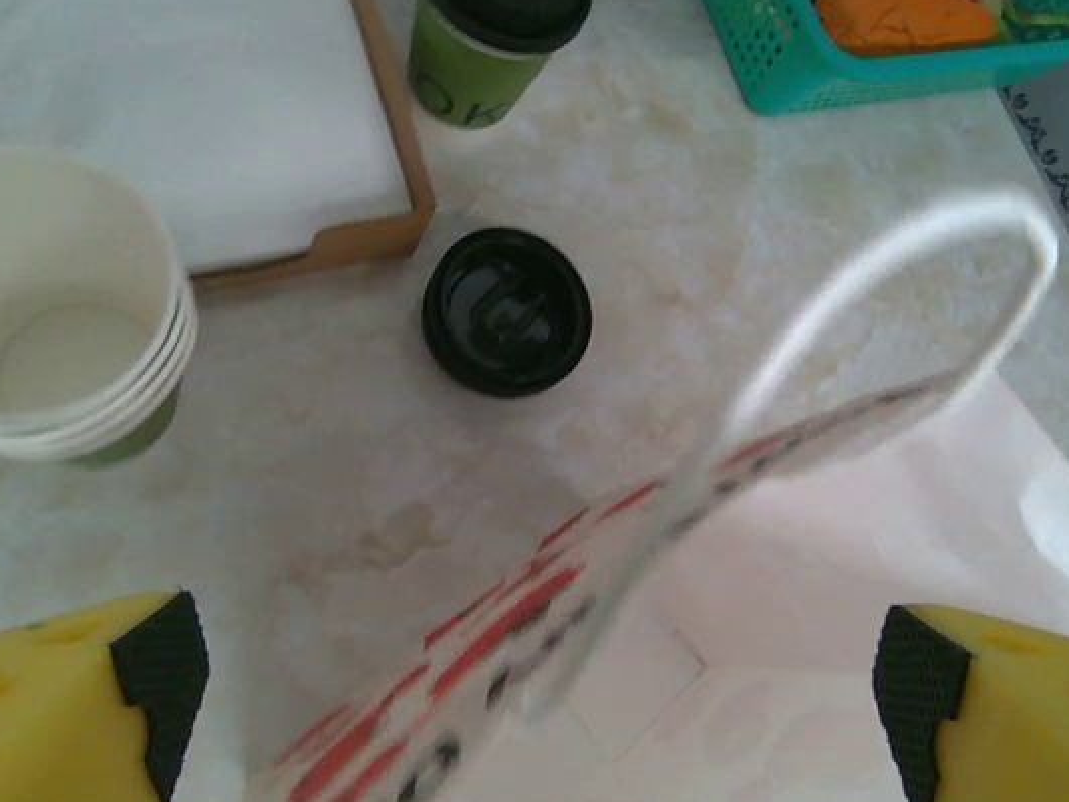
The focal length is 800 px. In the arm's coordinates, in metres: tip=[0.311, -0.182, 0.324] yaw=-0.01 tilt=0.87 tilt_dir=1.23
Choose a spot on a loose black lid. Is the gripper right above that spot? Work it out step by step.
Loose black lid: pixel (506, 311)
Going straight down, the gripper lands at: (298, 640)
Error right in the image ≈ 0.089 m
Error up in the image ≈ 0.168 m
Image right, in the arm's axes = (cos(yaw), sin(yaw)) = (cos(-0.01), sin(-0.01)) = (1.000, -0.010)
Image up, in the arm's axes = (-sin(yaw), cos(yaw)) = (0.010, 1.000)
Move = error right × image right + error up × image up = 0.089 × (1.000, -0.010) + 0.168 × (0.010, 1.000) = (0.091, 0.167) m
Goal = tip + move = (0.311, -0.182) + (0.091, 0.167) = (0.402, -0.015) m
Length of the move = √(0.091² + 0.167²) = 0.190 m
Lined up (within 0.02 m)? 0.190 ≥ 0.02, so no
